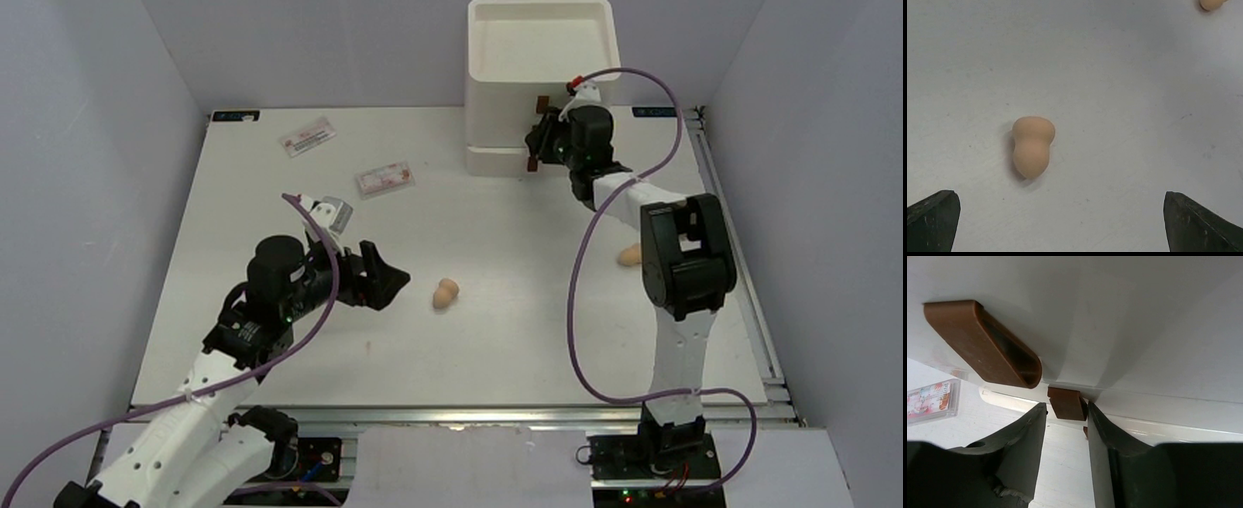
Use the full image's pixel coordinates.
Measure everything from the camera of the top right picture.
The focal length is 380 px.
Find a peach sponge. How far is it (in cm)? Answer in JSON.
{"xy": [1031, 145], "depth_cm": 33.1}
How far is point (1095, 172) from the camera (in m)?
0.386
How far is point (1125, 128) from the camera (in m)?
0.418
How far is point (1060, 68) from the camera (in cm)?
40.5
